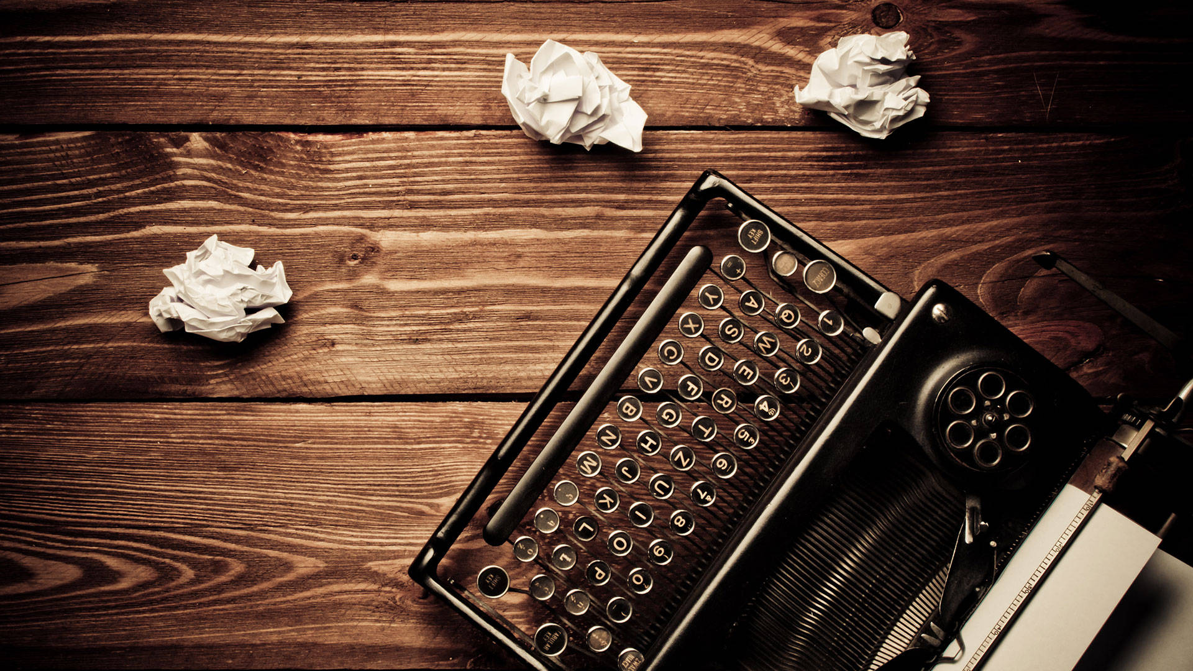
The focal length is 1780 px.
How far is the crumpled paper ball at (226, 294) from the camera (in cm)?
107.1
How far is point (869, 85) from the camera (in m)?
1.08
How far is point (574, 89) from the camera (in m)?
1.07
